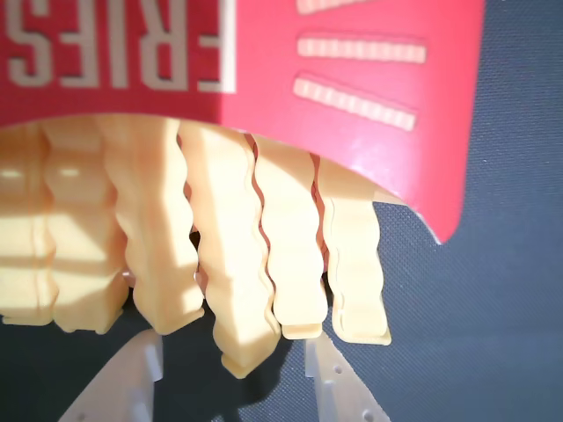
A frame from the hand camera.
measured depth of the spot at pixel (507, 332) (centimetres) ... 14.0
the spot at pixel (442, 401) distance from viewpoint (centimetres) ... 14.4
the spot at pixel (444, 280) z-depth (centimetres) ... 13.5
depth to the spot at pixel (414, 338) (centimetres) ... 13.8
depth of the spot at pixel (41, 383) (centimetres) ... 12.6
